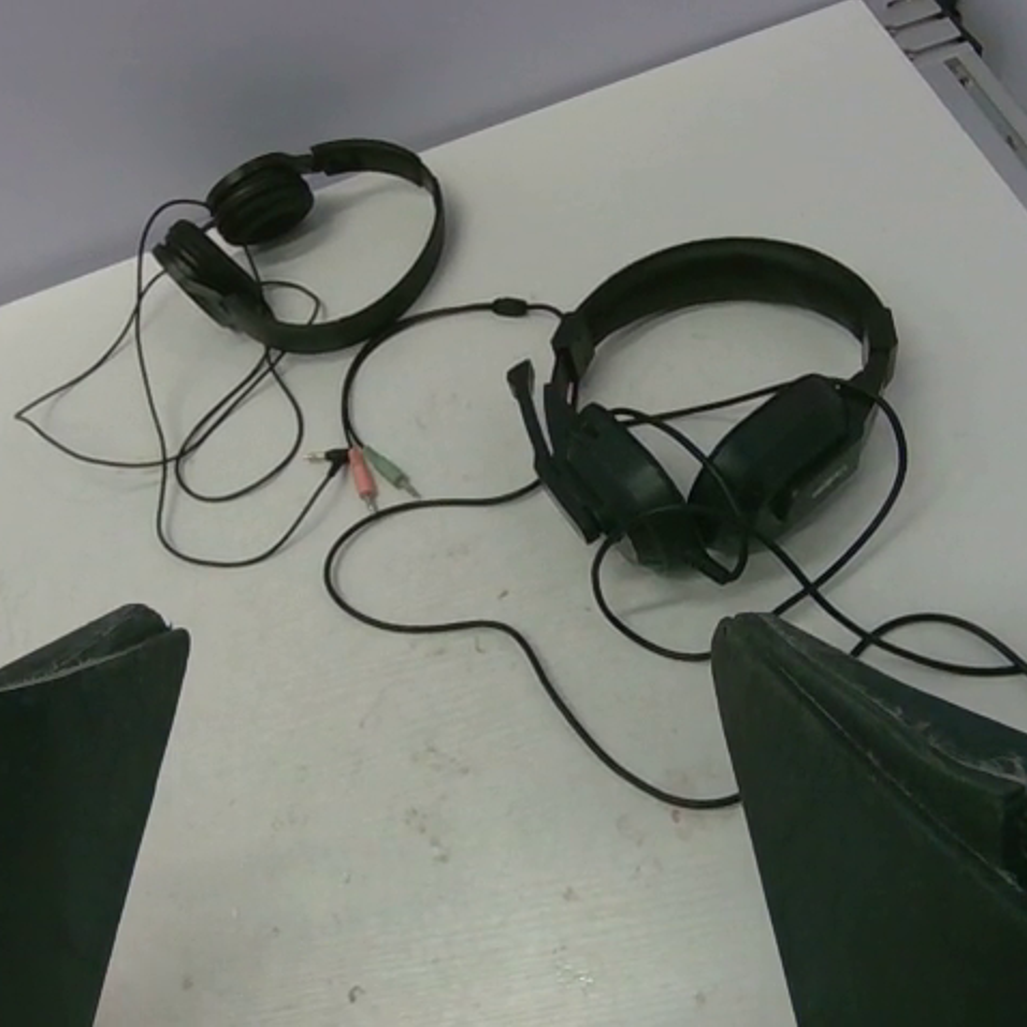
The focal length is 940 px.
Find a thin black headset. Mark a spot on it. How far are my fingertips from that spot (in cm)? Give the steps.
Where the fingertips would meet: at (440, 624), depth ≈ 14.9 cm
Thin black headset: at (261, 200), depth ≈ 60.3 cm
Forward = object depth - fingertip depth = 60.3 - 14.9 = 45.4 cm
Right of the fingertips ≈ -12.5 cm
Down from the fingertips ≈ -21.8 cm
Total distance = √(forward² + right² + down²) = √(45.4² + (-12.5)² + (-21.8)²) = 51.9 cm
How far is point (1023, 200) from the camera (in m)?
0.501
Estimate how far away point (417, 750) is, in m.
0.423
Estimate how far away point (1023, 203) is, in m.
0.500
